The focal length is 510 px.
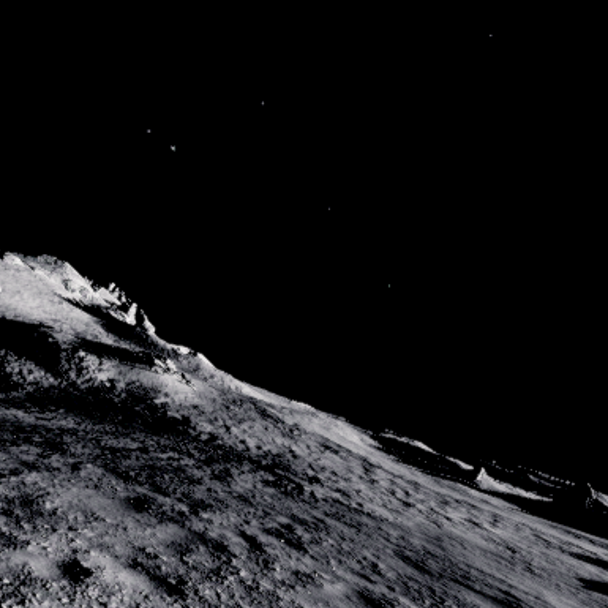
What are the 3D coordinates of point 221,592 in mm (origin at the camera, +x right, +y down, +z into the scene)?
(-929, 3280, 5313)

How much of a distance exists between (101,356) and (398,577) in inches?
1415

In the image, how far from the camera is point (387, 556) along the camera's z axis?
33.3 ft

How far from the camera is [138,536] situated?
637 centimetres

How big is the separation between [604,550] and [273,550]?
3558 cm

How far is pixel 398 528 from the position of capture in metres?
14.4

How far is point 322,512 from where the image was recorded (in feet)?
42.9

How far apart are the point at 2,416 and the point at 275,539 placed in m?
11.0

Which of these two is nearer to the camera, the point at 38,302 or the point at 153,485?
the point at 153,485

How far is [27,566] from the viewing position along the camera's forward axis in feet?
13.7

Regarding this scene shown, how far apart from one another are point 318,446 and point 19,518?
108 feet

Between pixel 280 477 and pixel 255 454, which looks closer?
pixel 280 477

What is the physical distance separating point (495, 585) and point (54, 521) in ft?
30.4

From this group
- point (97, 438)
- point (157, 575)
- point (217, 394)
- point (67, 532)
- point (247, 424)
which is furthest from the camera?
point (217, 394)

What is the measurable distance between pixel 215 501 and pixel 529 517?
44.9 m

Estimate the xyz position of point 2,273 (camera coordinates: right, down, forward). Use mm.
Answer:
(-43451, -4052, 68292)

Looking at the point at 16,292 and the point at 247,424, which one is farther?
the point at 16,292

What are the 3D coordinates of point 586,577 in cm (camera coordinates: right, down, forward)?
(917, 912, 1713)

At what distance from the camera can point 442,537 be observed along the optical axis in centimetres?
1529

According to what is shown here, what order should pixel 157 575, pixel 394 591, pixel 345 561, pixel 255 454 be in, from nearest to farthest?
pixel 157 575
pixel 394 591
pixel 345 561
pixel 255 454

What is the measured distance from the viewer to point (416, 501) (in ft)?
77.0

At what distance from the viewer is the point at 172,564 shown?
18.7ft

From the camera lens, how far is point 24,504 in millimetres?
6252
